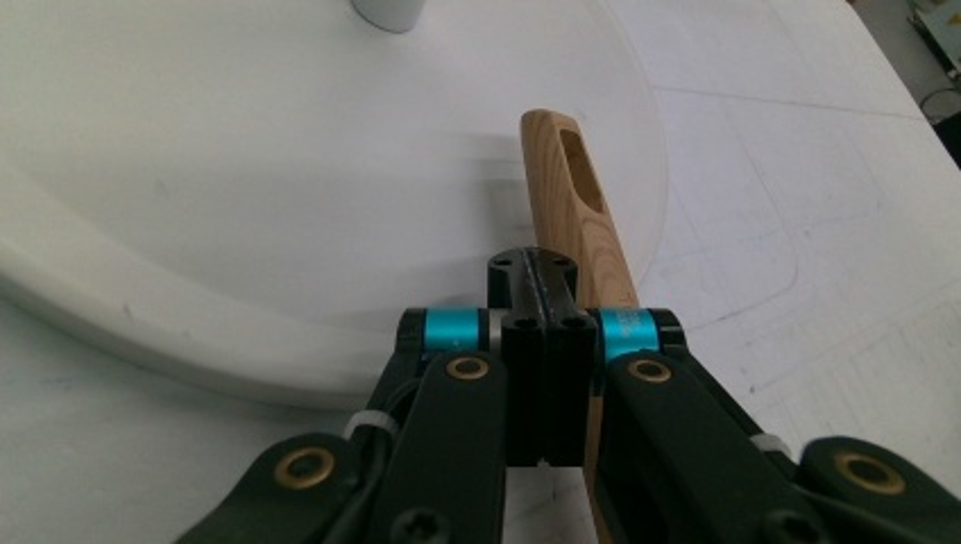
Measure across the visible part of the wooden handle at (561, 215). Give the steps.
Physical size ~ 1.5 cm
Endpoints: (536, 224), (603, 202)
Size in the image = sqrt((603 - 536)**2 + (224 - 202)**2) = 71 px
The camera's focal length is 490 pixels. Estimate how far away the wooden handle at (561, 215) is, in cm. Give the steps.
Distance = focal length * physical size / size in the image = 490 * 1.5 / 71 = 10.4 cm
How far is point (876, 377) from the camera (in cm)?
20.7
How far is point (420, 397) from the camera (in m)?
0.06
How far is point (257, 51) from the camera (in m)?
0.11
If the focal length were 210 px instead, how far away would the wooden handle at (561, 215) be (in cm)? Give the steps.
Distance = focal length * physical size / size in the image = 210 * 1.5 / 71 = 4.4 cm
